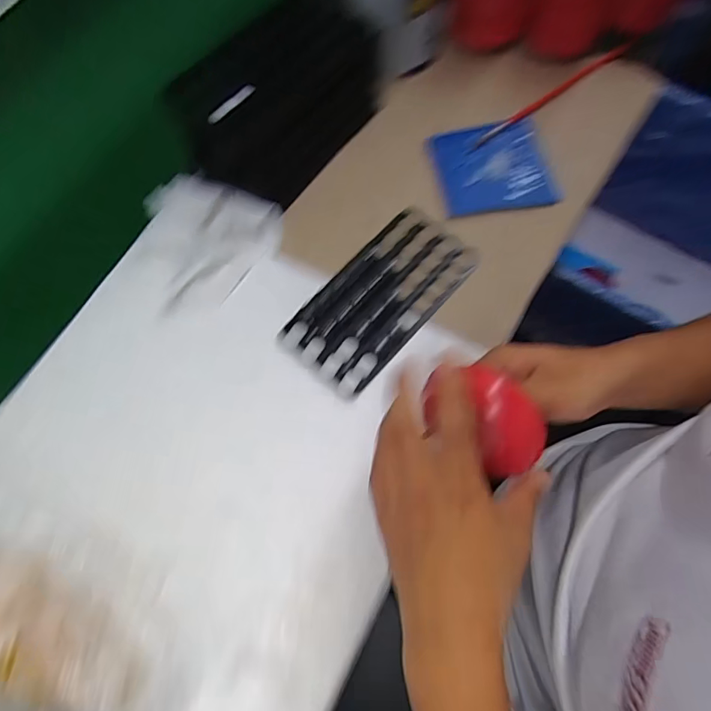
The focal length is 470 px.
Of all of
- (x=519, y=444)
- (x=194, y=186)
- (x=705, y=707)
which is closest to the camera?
(x=705, y=707)

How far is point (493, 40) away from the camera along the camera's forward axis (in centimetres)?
54.3

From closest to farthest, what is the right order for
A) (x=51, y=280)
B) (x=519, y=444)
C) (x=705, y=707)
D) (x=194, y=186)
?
(x=705, y=707) < (x=519, y=444) < (x=194, y=186) < (x=51, y=280)

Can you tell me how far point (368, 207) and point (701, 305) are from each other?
29.16 inches

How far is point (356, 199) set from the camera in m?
0.550

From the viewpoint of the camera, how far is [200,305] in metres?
0.447

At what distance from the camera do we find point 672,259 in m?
0.915

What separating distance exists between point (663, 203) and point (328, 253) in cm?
68.1

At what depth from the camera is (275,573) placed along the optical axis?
38.0cm

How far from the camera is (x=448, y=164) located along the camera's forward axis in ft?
1.644

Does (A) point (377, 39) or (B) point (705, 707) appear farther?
(A) point (377, 39)

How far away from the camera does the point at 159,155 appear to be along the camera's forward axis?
1.908 feet

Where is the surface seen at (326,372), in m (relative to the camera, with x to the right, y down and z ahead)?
(-0.026, 0.015, 0.434)

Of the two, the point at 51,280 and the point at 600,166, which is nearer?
the point at 600,166

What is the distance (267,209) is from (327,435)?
0.225m

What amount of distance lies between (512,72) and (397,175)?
0.635 feet

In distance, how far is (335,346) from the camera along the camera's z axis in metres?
0.439

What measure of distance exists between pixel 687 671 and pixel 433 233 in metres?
0.386

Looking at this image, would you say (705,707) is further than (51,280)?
No

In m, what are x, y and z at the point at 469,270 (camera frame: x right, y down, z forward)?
(0.112, -0.083, 0.462)

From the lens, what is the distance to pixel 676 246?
2.991 ft

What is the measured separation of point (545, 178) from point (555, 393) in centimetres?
27.5

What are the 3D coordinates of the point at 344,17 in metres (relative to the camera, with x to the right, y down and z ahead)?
(-0.010, -0.321, 0.447)
